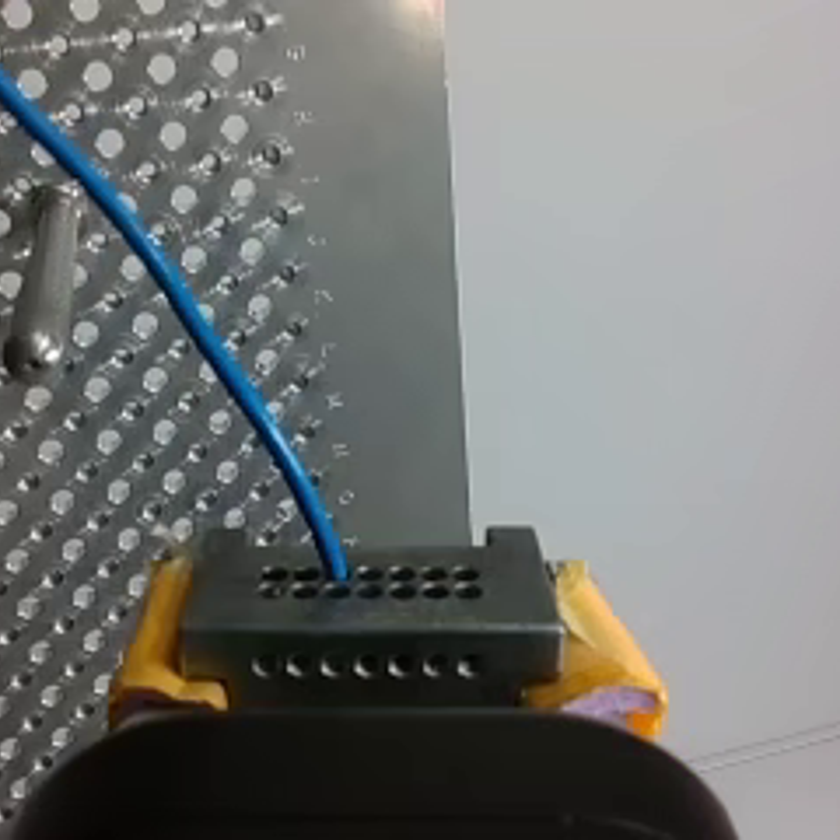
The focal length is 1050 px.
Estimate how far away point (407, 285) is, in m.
0.378
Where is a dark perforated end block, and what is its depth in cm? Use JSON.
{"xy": [435, 631], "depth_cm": 11.1}
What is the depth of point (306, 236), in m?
0.363
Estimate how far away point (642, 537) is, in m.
1.274
